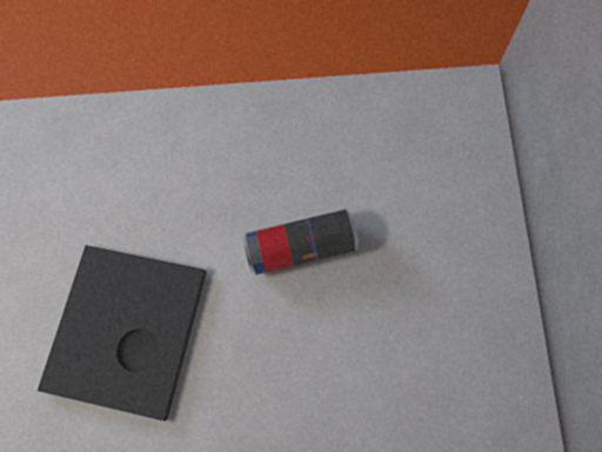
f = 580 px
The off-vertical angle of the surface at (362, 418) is 90°.
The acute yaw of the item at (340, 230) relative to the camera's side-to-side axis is 13°.
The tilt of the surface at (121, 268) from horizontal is 0°.
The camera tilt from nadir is 17°.
